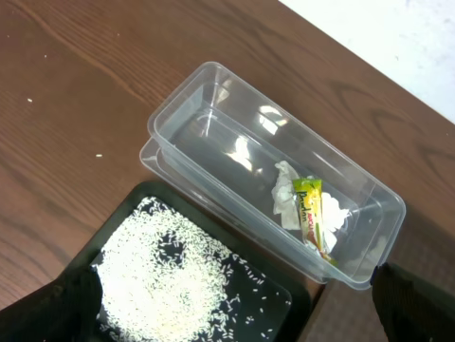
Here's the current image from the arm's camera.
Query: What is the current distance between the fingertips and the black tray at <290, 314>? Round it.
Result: That's about 36cm.
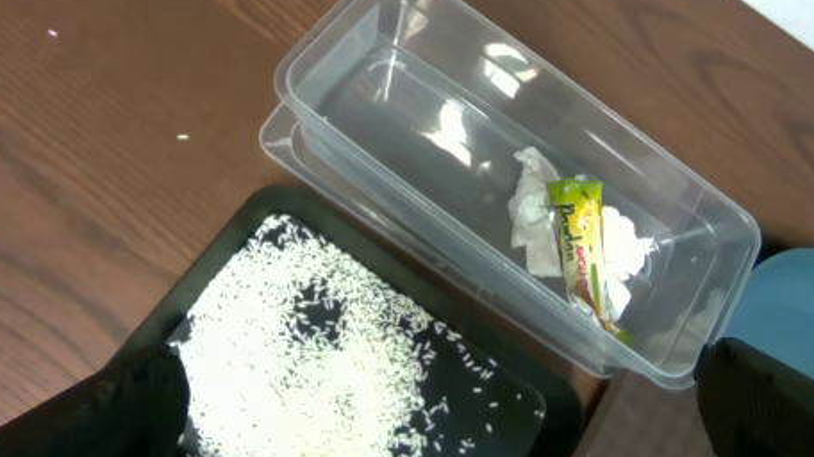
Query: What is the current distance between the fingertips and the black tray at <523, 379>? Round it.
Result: That's about 35cm.
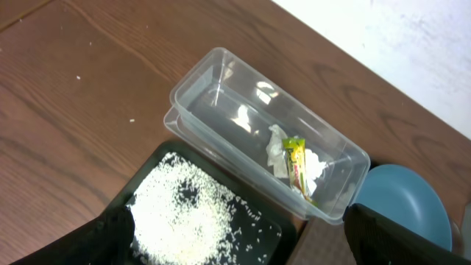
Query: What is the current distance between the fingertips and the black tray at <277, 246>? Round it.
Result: That's about 36cm.
